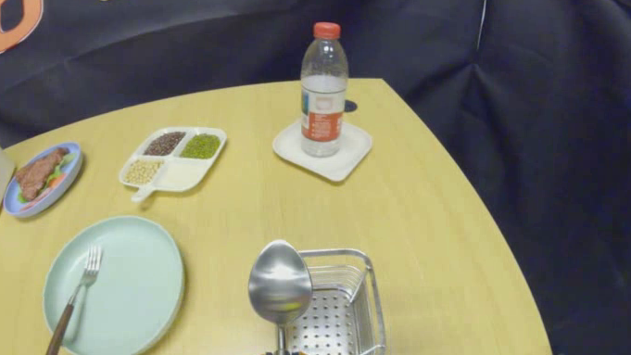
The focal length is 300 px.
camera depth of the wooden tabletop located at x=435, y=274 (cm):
31
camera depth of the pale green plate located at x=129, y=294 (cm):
27
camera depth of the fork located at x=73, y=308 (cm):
22
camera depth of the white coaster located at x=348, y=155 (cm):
47
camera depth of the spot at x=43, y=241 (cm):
32
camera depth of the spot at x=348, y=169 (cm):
44
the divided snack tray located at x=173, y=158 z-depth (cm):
44
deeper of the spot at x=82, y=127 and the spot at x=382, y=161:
spot at x=82, y=127
